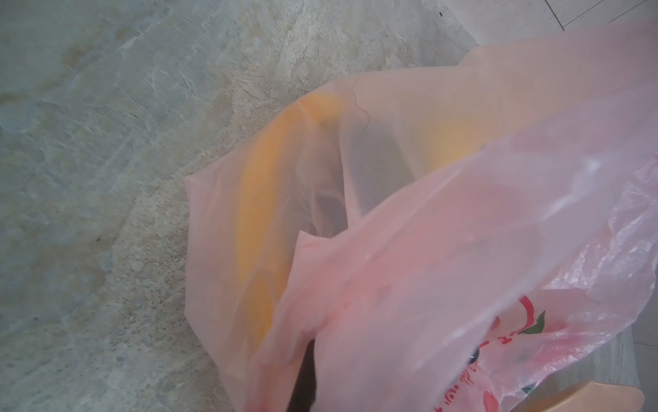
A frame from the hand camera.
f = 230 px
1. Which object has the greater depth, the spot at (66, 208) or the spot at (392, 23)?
Comparing the spot at (66, 208) with the spot at (392, 23), the object at greater depth is the spot at (392, 23).
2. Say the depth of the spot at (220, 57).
In camera coordinates, the spot at (220, 57) has a depth of 6.3 inches.
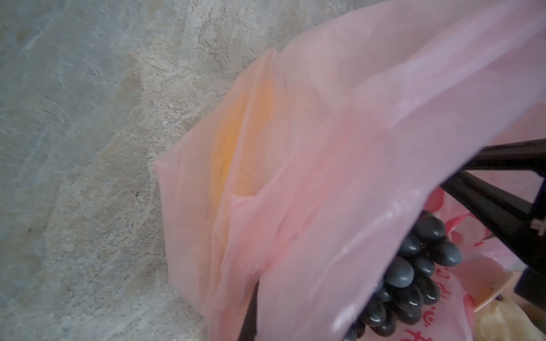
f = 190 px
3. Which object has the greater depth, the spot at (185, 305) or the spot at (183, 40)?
Comparing the spot at (185, 305) with the spot at (183, 40), the object at greater depth is the spot at (183, 40).
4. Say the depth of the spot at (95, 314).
In camera coordinates, the spot at (95, 314) has a depth of 4.5 inches.
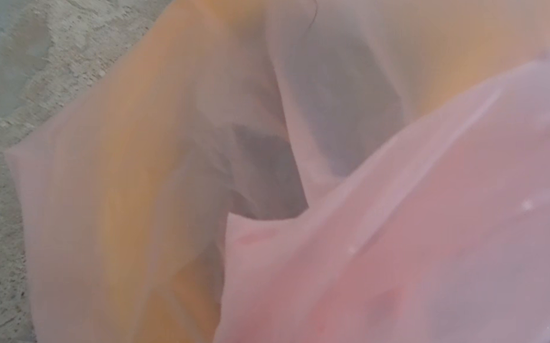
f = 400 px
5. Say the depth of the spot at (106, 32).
In camera coordinates, the spot at (106, 32) has a depth of 6.8 inches.
